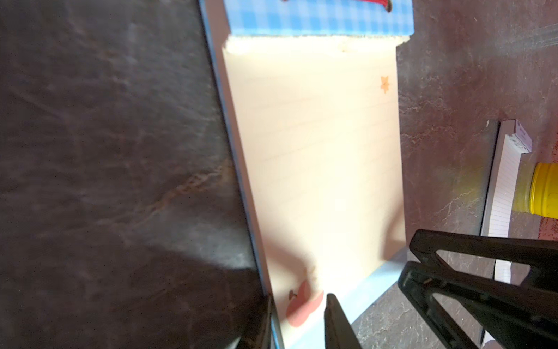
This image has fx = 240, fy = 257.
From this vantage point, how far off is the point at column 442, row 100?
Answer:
~0.167 m
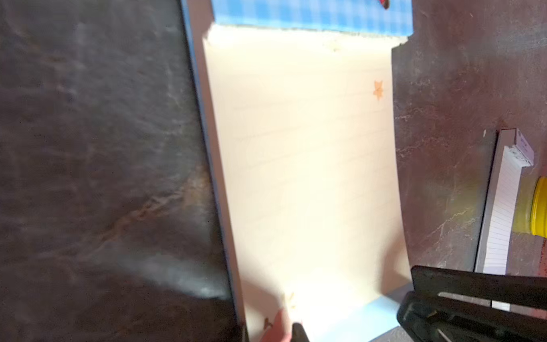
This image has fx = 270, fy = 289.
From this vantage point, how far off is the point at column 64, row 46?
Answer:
~0.061 m
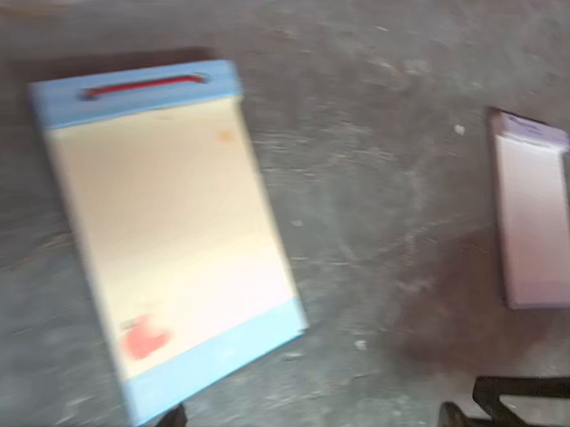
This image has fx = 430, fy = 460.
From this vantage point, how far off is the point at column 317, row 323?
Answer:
~0.255 m
